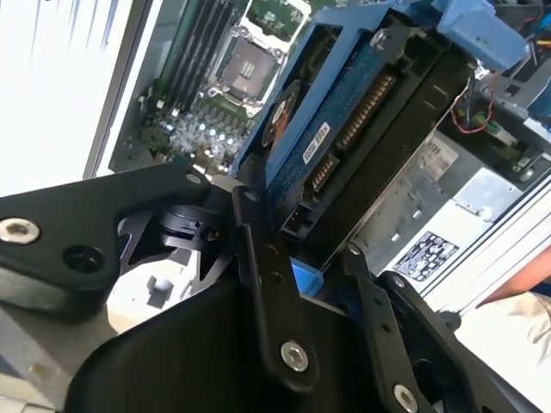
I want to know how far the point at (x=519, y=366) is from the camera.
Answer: Roughly 31.6 inches
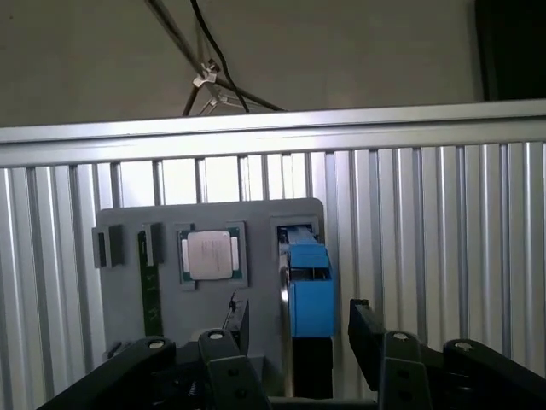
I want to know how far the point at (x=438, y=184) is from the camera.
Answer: Roughly 12.2 inches
